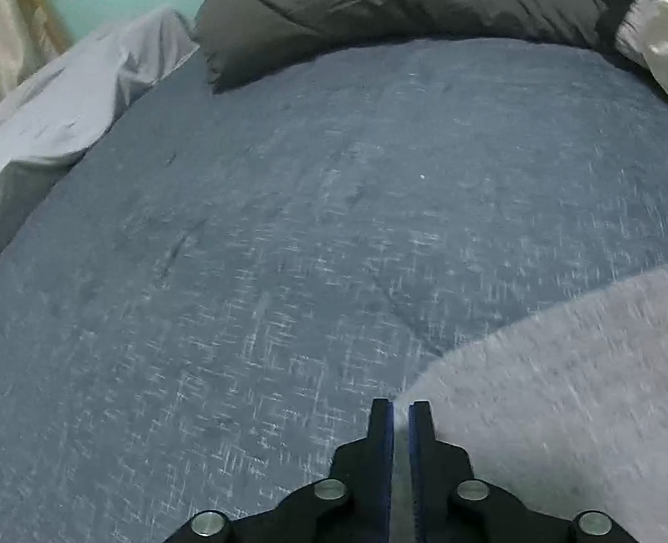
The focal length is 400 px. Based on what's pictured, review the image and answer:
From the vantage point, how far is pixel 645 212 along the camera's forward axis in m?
0.243

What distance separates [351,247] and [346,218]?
33 millimetres

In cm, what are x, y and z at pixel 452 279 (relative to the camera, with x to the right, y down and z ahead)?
(7.7, 0.5, 25.1)

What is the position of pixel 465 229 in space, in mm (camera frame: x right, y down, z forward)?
(94, -31, 275)

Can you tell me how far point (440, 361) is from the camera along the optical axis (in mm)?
201

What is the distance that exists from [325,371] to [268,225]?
0.149 metres

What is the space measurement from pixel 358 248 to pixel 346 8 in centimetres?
40.8

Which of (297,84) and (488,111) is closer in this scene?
(488,111)

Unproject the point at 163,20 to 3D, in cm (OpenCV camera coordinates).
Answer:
(-42.8, -59.3, 74.3)

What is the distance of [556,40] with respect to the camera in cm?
44.1

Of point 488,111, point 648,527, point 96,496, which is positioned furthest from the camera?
point 488,111

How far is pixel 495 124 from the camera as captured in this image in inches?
13.83

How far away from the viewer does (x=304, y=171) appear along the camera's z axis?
0.370m

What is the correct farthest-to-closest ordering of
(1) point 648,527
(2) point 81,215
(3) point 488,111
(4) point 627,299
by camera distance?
(2) point 81,215 > (3) point 488,111 > (4) point 627,299 > (1) point 648,527

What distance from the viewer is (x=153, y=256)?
34.8cm

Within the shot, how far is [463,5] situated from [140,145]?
0.502m

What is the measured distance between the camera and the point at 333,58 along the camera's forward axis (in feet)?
1.769

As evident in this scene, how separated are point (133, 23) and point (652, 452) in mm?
1108

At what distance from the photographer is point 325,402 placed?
218 millimetres

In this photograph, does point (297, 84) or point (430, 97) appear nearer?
point (430, 97)

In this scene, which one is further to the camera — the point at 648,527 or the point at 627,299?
the point at 627,299

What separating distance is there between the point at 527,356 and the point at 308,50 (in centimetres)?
54.1

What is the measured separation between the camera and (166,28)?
0.758 meters
